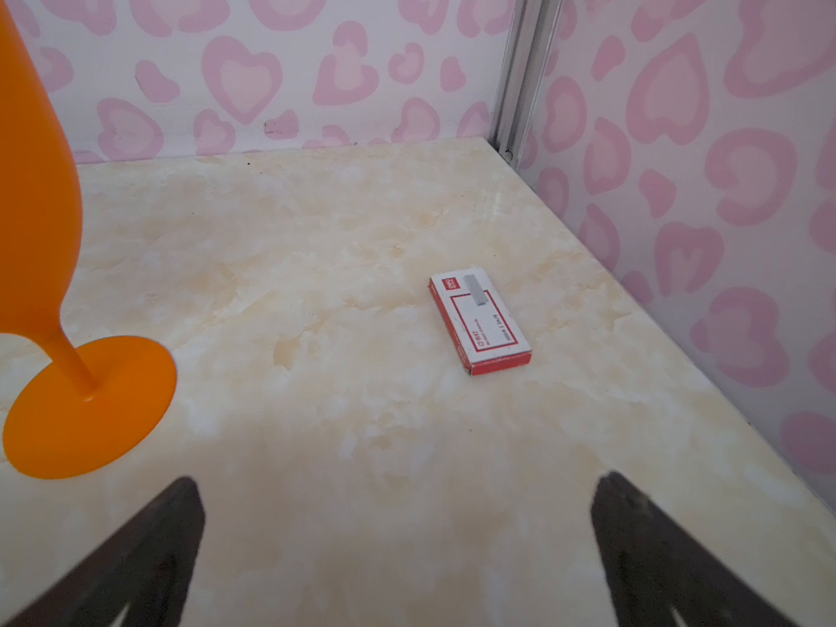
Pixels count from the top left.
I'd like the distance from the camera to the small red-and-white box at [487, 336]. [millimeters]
238
